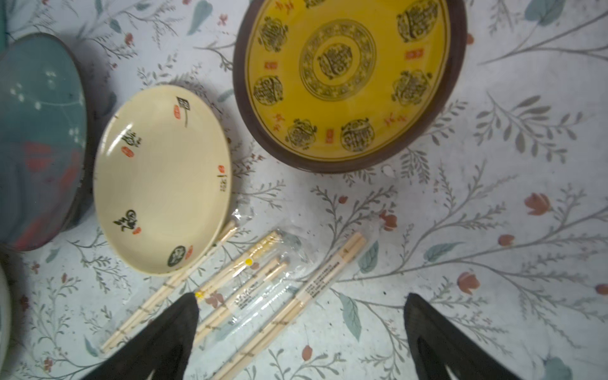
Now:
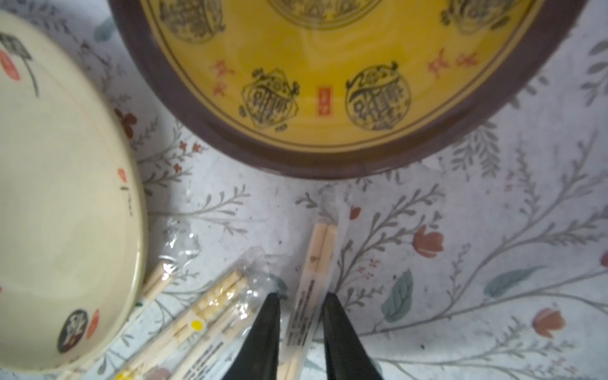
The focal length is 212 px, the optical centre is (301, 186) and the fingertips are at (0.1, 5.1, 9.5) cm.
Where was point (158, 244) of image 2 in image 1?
[231, 210]
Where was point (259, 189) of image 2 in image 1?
[290, 182]
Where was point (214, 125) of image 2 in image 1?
[272, 145]
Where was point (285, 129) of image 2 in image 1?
[307, 149]
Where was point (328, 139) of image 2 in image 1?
[329, 155]
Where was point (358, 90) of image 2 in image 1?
[347, 131]
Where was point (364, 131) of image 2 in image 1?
[348, 152]
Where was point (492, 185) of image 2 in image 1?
[425, 188]
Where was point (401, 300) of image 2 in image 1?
[370, 258]
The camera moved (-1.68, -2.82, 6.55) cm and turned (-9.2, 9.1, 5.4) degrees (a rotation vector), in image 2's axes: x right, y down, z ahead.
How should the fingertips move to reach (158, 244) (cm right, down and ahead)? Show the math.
Match in image 1: (231, 210)
Lens distortion: small
With the camera's turn undone = (231, 210) rotated by (9.2, -9.1, -5.4) degrees = (193, 185)
Shift in y = 185 - 244 = -59 px
Pixels from centre = 185 - 186 = -1 px
Depth = (focal length · move down - pixels from centre · move ahead) / shift = (212 · (-2.82) - (-1) · 6.55) / (-59) = (-597.84 - (-6.55)) / (-59) = -591.29 / (-59) = 10.0 cm
Right of the camera = (x - centre x) · depth / focal length = (158 - 301) · 10.0 / 212 = -6.7 cm
Down from the camera = (y - centre y) · depth / focal length = (244 - 186) · 10.0 / 212 = 2.7 cm
From the fingertips = (right, down, depth) - fingertips = (-6.7, 2.7, 10.0) - (0.1, 5.1, 9.5) = (-6.8, -2.4, 0.5) cm
Between the fingers? no
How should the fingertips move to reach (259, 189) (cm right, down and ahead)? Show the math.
Match in image 1: (290, 182)
Lens distortion: small
With the camera's turn undone = (290, 182) rotated by (9.2, -9.1, -5.4) degrees = (253, 150)
Shift in y = 150 - 189 = -39 px
Pixels from centre = 150 - 186 = -36 px
Depth = (focal length · move down - pixels from centre · move ahead) / shift = (212 · (-2.82) - (-36) · 6.55) / (-39) = (-597.84 - (-235.8)) / (-39) = -362.04 / (-39) = 9.3 cm
Right of the camera = (x - centre x) · depth / focal length = (259 - 301) · 9.3 / 212 = -1.8 cm
Down from the camera = (y - centre y) · depth / focal length = (189 - 186) · 9.3 / 212 = 0.1 cm
From the fingertips = (right, down, depth) - fingertips = (-1.8, 0.1, 9.3) - (0.1, 5.1, 9.5) = (-1.9, -5.0, -0.2) cm
Between the fingers? no
